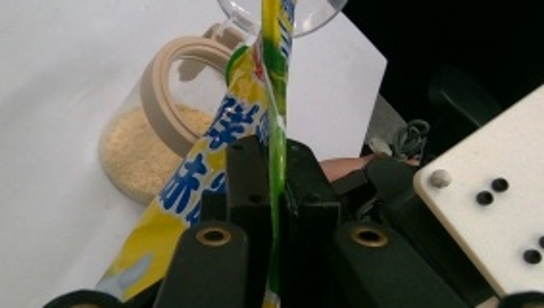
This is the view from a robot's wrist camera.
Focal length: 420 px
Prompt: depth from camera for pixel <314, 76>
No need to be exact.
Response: 19 in

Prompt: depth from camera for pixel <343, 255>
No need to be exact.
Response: 3 in

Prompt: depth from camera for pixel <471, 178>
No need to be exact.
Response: 5 in

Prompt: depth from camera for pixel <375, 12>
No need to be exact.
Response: 36 in

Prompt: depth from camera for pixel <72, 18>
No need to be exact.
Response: 12 in

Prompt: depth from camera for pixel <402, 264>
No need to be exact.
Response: 3 in

